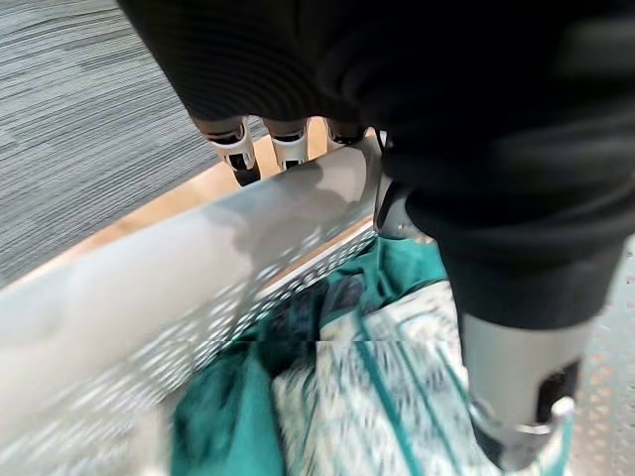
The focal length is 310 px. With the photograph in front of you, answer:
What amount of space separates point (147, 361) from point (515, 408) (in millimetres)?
89

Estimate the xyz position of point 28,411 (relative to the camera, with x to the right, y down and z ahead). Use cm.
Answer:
(-6.1, 3.2, 6.3)

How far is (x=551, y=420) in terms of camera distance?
64 millimetres

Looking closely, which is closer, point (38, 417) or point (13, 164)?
point (38, 417)

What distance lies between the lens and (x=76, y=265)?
65 mm

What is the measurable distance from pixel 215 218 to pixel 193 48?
1.39 inches

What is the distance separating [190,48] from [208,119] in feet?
0.09

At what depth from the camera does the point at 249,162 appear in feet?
0.47

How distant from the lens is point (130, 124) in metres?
0.64

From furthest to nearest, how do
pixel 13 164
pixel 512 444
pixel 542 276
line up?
pixel 13 164 > pixel 512 444 > pixel 542 276

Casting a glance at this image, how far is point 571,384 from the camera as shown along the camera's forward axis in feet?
0.19

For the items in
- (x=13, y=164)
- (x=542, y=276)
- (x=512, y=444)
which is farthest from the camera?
(x=13, y=164)

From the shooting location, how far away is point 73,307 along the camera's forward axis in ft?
0.20

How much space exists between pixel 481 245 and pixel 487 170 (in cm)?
1.2

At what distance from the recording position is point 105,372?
71 mm

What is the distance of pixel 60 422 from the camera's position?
0.251ft

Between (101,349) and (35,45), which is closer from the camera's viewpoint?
(101,349)

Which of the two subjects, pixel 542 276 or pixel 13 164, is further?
pixel 13 164

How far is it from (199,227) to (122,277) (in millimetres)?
19

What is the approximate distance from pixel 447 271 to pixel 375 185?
4.8cm

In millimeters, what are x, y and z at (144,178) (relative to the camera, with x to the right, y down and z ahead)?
(-356, -157, 614)

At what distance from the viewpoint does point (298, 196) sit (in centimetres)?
8.5

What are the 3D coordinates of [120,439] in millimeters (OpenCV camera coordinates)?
(-90, 80, 136)
